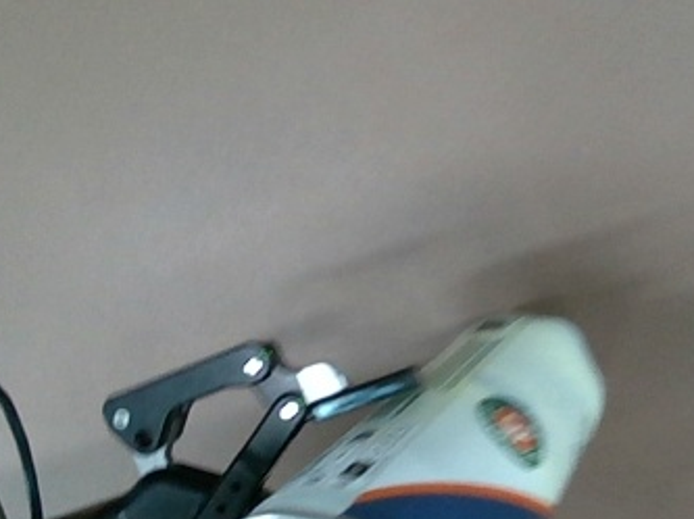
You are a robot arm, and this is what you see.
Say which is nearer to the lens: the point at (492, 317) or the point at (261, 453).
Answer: The point at (261, 453).
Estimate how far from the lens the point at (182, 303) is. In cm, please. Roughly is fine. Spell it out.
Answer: Forty-eight centimetres.
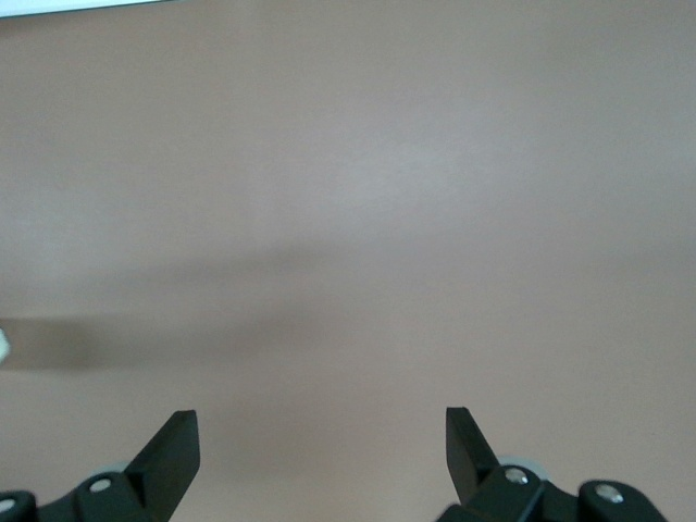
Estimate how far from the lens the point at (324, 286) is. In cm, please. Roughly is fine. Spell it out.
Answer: Fifty-nine centimetres.
